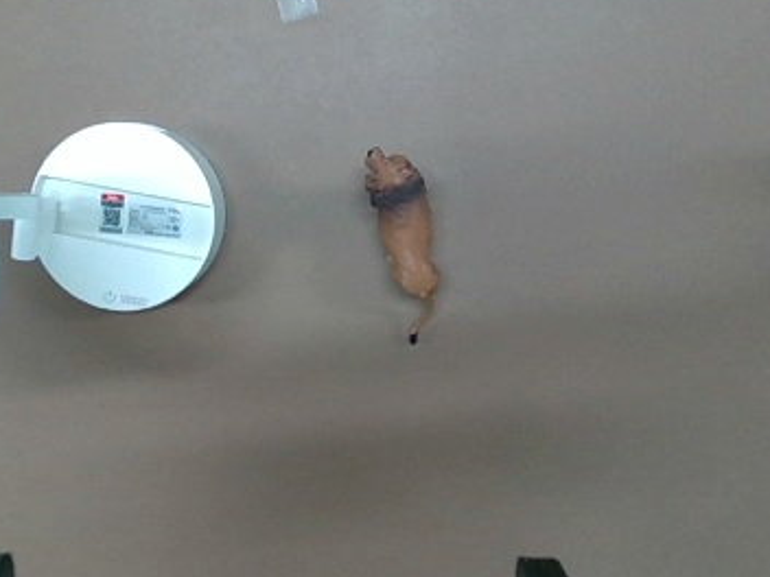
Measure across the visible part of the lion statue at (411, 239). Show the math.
Actual span ~ 3.2 cm
Edge pixels: (384, 247), (435, 233)
Span in pixels = sqrt((435 - 384)**2 + (247 - 233)**2) = 53 px
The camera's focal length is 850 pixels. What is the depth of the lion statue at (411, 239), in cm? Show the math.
Distance from the camera = focal length * actual span / span in pixels = 850 * 3.2 / 53 = 51.3 cm
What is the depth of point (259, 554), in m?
0.583
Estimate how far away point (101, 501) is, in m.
0.585
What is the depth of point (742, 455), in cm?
55.1
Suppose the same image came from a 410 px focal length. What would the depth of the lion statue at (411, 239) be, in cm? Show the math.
Distance from the camera = focal length * actual span / span in pixels = 410 * 3.2 / 53 = 24.8 cm
